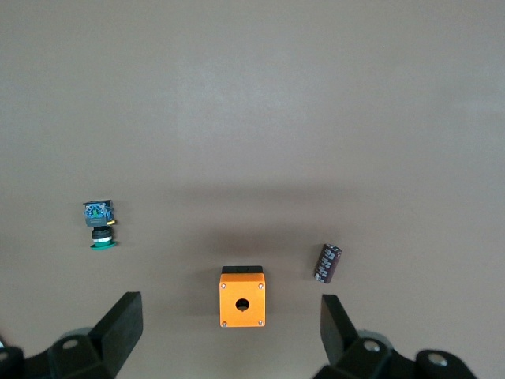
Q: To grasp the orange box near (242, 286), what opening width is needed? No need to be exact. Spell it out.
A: Seven centimetres
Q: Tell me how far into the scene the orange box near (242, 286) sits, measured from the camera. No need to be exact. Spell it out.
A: Forty-eight centimetres
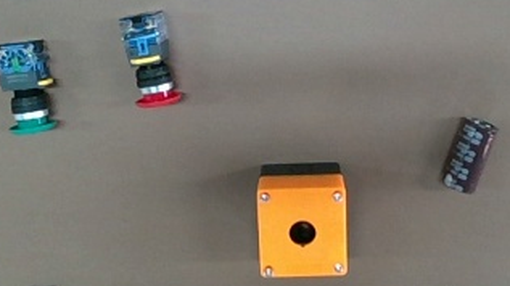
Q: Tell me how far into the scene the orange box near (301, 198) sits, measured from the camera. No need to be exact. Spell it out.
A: Fifty-one centimetres
